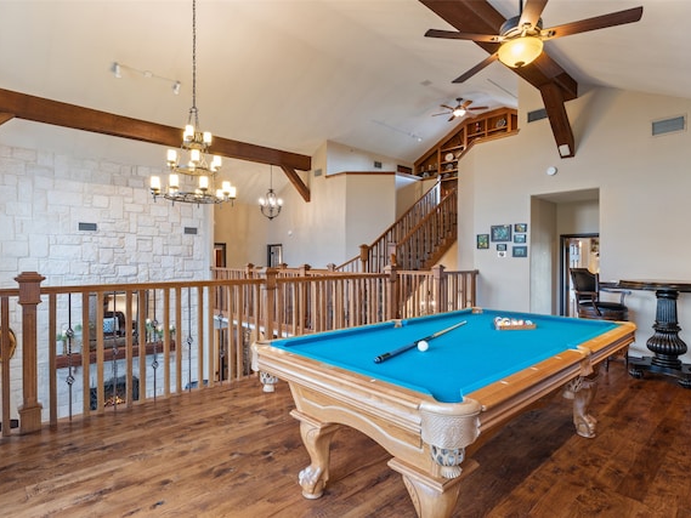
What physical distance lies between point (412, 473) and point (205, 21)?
21.1ft

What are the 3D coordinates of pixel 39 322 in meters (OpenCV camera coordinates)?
(-4.99, 1.03, 6.31)

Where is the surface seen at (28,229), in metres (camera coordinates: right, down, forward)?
(-5.43, -0.50, 6.64)

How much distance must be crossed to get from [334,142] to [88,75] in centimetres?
534

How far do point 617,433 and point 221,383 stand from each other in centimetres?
319

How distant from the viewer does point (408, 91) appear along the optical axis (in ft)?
28.3

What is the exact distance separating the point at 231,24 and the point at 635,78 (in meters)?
5.47

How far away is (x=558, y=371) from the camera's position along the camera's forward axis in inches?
62.3

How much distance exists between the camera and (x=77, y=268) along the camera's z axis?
23.4 feet

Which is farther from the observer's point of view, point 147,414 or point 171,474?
point 147,414

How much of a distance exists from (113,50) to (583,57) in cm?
626

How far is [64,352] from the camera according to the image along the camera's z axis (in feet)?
21.7

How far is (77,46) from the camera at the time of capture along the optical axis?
5461 mm

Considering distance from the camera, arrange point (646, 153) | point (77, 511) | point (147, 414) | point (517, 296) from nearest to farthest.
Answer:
point (77, 511), point (147, 414), point (646, 153), point (517, 296)

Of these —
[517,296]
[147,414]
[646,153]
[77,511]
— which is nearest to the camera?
[77,511]

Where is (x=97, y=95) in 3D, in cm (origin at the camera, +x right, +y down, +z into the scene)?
(-408, -271, 636)

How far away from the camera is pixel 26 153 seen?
667 cm

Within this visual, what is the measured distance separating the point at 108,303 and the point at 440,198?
7.80 metres

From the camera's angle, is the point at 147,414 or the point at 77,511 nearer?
the point at 77,511

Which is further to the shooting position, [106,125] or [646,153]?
[106,125]

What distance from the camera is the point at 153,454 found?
2295 millimetres

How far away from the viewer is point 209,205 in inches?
347

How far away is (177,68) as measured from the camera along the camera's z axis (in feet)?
20.4
